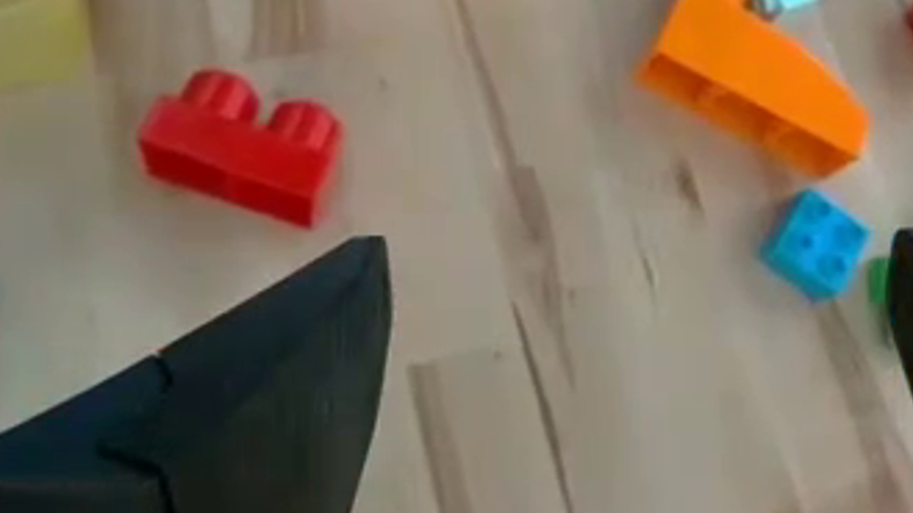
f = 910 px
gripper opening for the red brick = 40 mm
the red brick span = 64 mm
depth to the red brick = 307 mm
